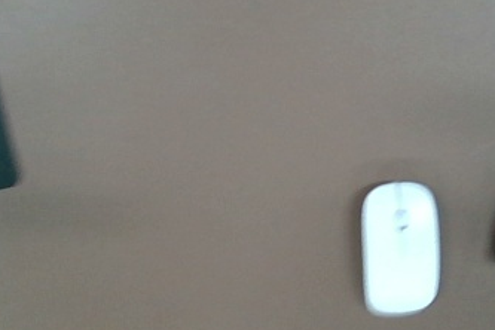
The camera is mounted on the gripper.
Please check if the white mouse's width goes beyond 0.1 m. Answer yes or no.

no

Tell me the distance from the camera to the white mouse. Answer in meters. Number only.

0.449

